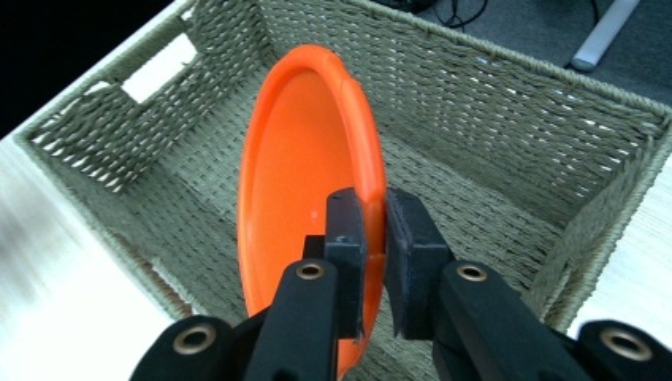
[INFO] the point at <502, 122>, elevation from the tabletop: 5.6 cm.
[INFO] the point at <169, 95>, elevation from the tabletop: 5.9 cm.
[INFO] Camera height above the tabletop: 30.0 cm.
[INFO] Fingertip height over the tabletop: 19.7 cm.
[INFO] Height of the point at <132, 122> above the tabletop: 6.4 cm.
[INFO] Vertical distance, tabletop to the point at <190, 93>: 4.3 cm.
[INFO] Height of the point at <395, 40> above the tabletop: 9.2 cm.
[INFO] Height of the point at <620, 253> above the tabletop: 0.0 cm.
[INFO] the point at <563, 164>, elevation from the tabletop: 4.0 cm.
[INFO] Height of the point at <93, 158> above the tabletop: 6.3 cm.
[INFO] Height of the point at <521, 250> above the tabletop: 0.0 cm.
